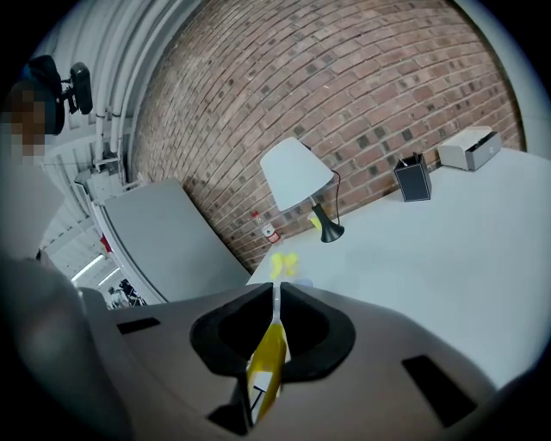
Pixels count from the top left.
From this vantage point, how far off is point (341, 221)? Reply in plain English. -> Maybe 50.7 centimetres.
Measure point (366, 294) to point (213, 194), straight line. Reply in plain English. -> About 86.1 centimetres, straight-line.
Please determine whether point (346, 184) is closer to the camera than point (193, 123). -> yes
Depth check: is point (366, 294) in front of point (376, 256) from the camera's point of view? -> yes
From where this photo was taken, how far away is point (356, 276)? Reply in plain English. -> It's roughly 25.8 centimetres from the lens.
